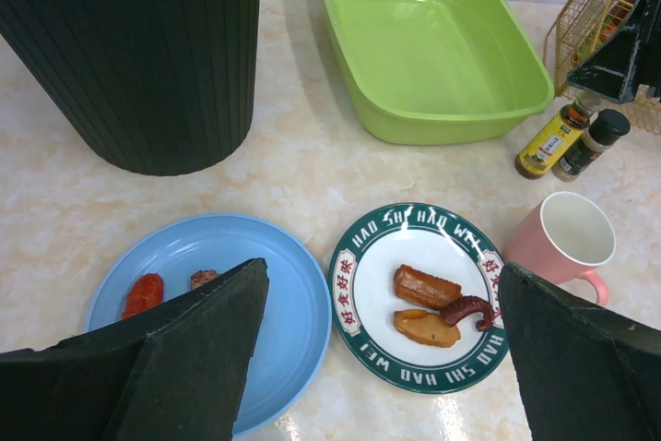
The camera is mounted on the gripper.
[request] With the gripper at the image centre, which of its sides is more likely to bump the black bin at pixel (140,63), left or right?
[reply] left
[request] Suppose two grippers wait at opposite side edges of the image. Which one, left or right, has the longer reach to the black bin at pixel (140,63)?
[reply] right
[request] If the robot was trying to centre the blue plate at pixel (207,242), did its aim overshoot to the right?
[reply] yes
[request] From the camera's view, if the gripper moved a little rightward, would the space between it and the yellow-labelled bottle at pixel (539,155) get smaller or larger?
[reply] smaller
